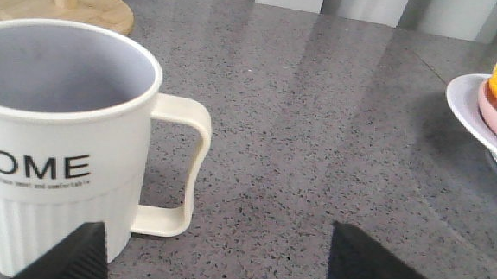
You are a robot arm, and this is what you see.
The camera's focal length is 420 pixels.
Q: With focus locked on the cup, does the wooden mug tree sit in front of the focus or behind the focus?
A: behind the focus
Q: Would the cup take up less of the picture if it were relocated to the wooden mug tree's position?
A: yes
